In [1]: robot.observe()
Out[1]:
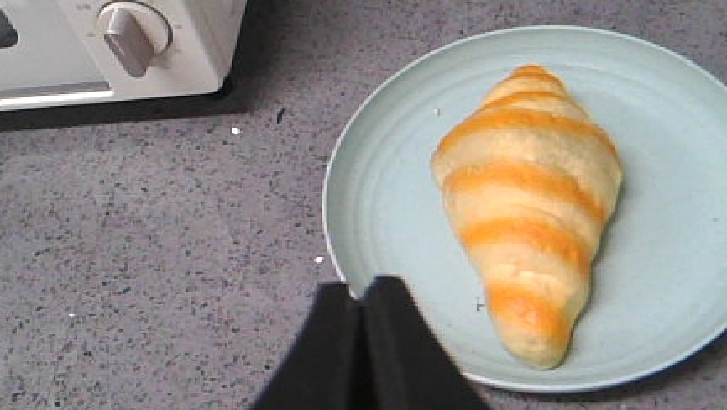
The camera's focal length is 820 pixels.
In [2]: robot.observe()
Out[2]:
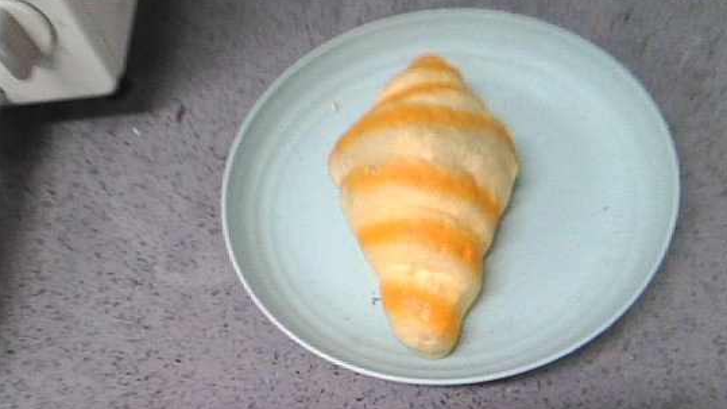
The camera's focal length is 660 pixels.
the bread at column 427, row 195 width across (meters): 0.077
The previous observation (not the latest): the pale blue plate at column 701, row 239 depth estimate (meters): 0.361
